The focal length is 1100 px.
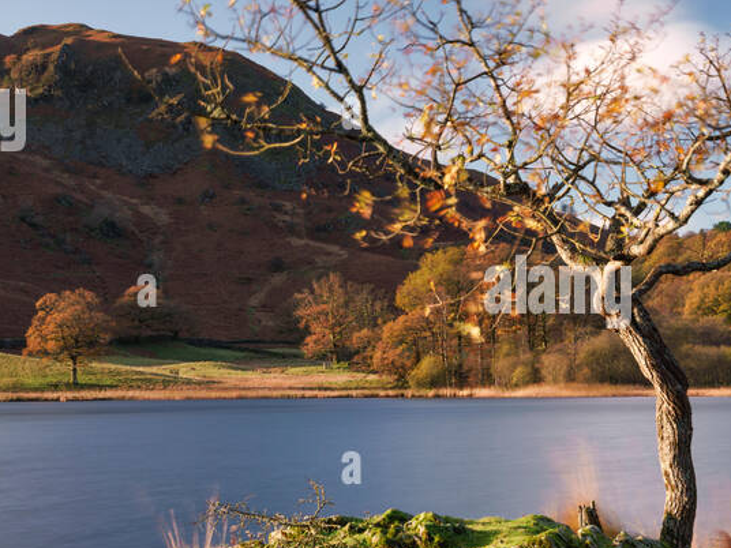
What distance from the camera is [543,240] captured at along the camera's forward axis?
490 inches

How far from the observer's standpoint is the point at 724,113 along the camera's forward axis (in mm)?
11065

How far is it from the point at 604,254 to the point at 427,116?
8.41ft

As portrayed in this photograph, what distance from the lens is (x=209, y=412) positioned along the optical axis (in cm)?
6916

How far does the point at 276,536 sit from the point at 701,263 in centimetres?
548

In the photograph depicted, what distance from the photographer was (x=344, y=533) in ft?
37.2

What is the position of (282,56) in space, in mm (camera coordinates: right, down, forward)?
(-695, -1931, 10309)

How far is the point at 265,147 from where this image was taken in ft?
35.8

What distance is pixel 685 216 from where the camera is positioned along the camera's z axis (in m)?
11.2

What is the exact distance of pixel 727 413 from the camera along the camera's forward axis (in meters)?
56.7

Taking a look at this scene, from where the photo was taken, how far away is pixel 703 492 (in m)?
21.7

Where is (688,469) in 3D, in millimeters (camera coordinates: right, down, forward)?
(3572, 2173, 11766)

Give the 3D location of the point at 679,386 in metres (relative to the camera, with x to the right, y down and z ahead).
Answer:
(3.46, 1.24, 11.77)

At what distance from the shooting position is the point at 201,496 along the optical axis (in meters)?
27.5
